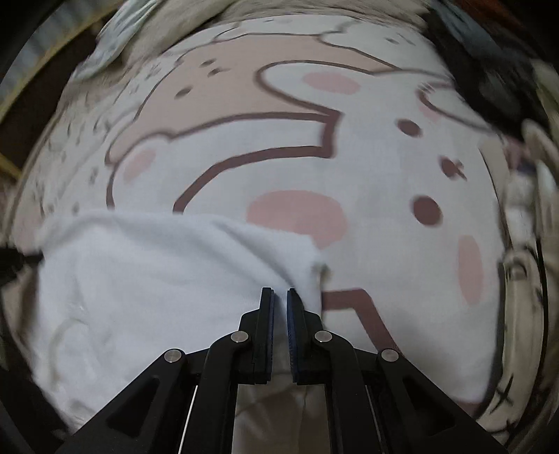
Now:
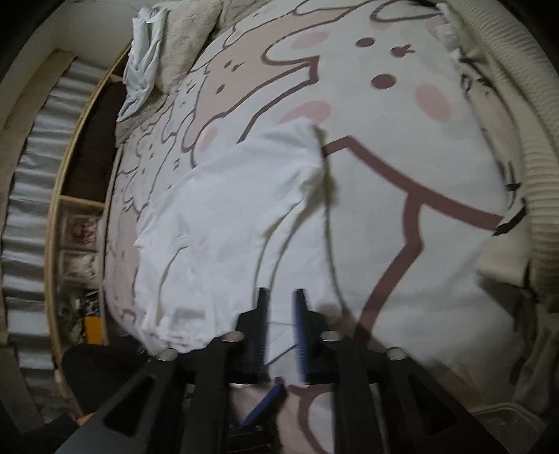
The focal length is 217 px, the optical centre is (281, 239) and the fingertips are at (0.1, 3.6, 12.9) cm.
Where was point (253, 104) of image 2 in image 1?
[220, 143]
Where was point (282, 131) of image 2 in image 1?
[261, 239]
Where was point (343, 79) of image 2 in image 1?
[374, 175]
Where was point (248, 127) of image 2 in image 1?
[200, 182]
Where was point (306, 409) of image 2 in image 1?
out of view
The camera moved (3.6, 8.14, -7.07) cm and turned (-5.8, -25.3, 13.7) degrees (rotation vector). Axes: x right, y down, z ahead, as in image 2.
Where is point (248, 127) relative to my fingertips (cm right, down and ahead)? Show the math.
In image 1: (200, 182)
Lens distortion: too large to triangulate
Estimated depth: about 22.8 cm
Right of the camera: about -3.8 cm
Down from the camera: about -13.2 cm
Offset = (right, down, depth) - fingertips = (-3.8, -13.2, 22.8) - (0.1, 3.6, 12.9) = (-3.9, -16.8, 9.9) cm
Is that point where the fingertips would close? no
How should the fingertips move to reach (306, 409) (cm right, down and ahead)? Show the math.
In image 1: out of view, so can't triangulate
Estimated depth: about 12.5 cm
Right of the camera: about 1.9 cm
Down from the camera: about 12.8 cm
Offset = (right, down, depth) - fingertips = (1.9, 12.8, 12.5) - (0.1, 3.6, 12.9) = (1.8, 9.2, -0.4) cm
Is that point where the fingertips would close? no
